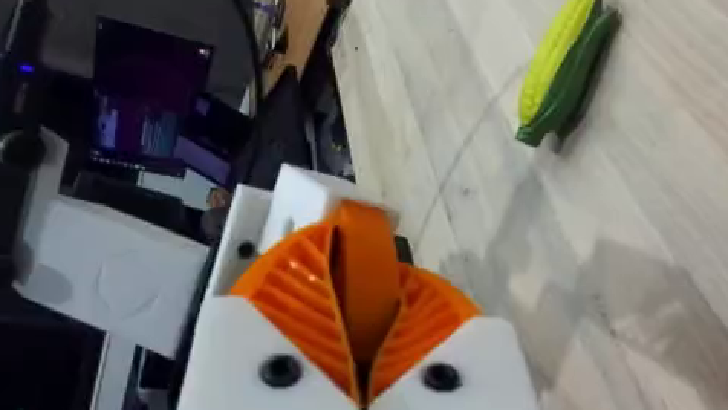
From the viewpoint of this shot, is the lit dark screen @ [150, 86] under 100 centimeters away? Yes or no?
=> no
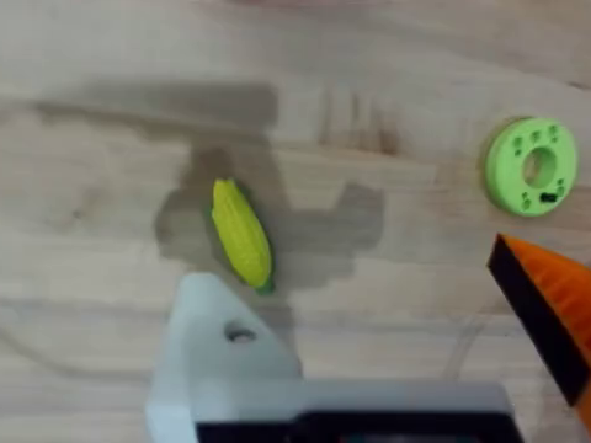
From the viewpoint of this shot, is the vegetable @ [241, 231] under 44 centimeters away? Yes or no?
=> yes
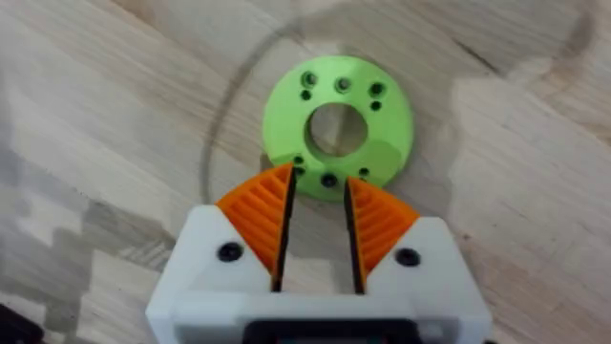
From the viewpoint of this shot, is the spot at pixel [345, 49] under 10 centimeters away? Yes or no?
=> no
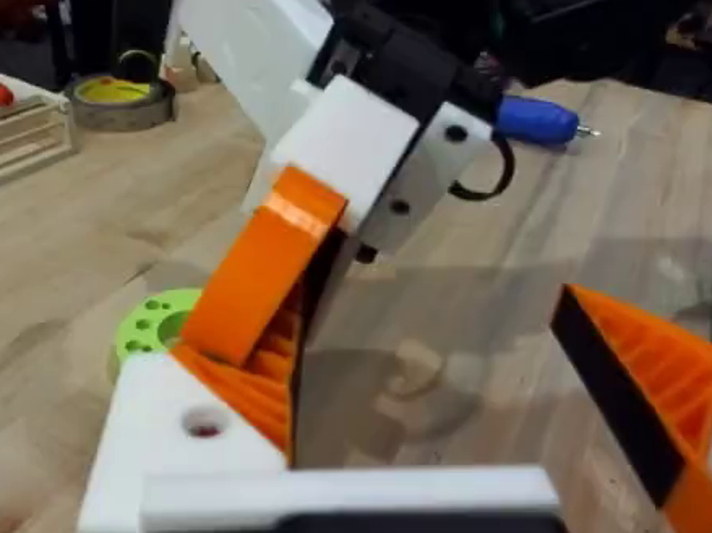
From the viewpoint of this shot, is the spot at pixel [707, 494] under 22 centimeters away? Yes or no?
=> yes
